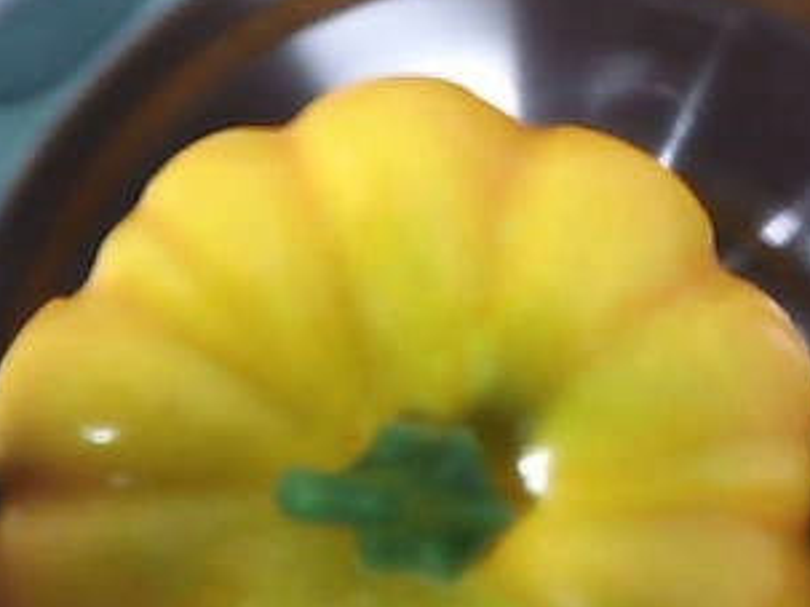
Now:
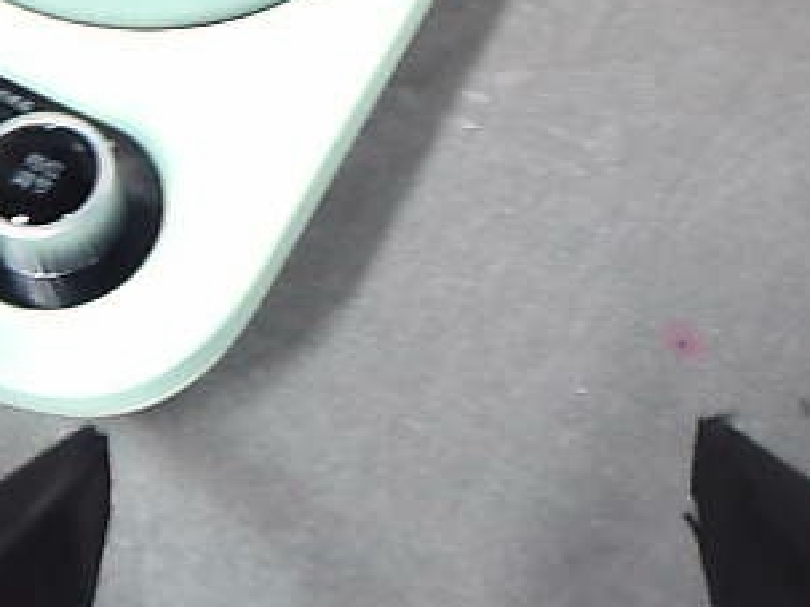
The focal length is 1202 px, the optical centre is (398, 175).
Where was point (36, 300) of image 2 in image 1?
out of view
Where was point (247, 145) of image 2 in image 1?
out of view
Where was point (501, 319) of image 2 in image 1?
out of view
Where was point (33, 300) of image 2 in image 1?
out of view
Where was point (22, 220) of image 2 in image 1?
out of view
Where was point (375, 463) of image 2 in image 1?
out of view
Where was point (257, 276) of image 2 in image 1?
out of view
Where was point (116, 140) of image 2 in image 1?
out of view
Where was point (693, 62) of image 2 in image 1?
out of view
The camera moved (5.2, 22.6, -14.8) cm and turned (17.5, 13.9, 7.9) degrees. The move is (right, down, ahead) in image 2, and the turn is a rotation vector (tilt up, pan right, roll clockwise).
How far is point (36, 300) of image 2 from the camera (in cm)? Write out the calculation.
Match in image 1: out of view, so can't triangulate
Depth ≈ 27.5 cm
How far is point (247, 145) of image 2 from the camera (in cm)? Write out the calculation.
Match in image 1: out of view, so can't triangulate
Depth ≈ 29.9 cm
